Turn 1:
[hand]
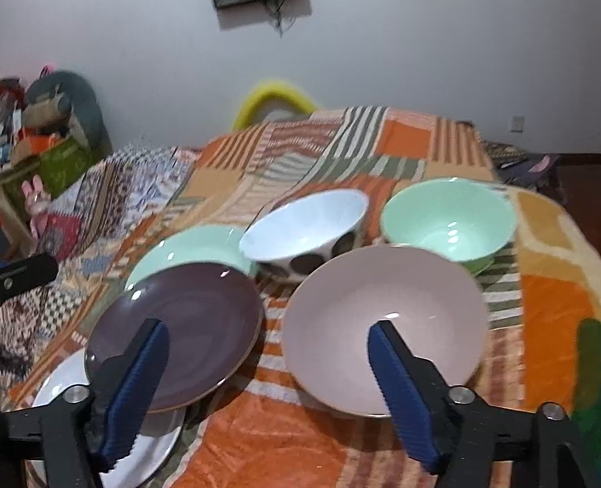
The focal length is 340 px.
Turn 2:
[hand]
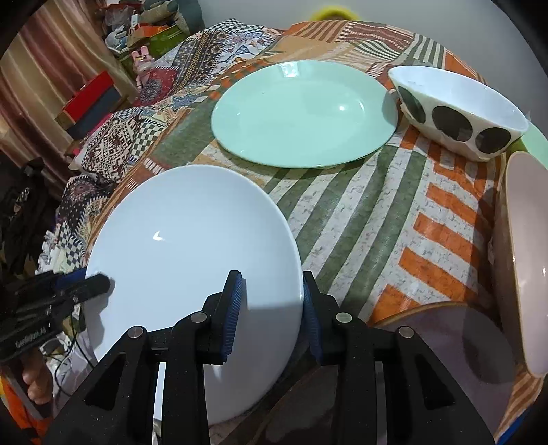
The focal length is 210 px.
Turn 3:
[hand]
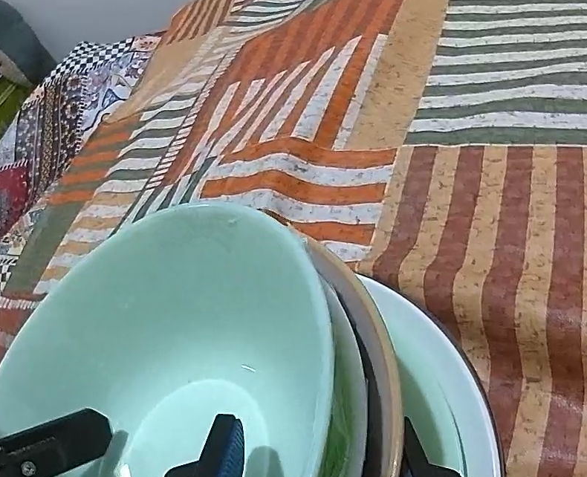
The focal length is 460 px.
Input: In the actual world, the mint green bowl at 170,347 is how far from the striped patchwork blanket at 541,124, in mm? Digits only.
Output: 195
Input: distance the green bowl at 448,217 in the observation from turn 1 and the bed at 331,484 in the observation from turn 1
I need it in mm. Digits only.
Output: 303
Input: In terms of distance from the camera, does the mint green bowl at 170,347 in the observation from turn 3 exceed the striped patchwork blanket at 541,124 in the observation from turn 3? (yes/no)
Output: No
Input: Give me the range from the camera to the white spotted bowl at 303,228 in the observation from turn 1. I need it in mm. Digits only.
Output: 412
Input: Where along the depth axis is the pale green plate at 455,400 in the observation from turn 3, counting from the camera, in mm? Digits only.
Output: 128
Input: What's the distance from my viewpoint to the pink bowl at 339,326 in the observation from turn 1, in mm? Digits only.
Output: 288
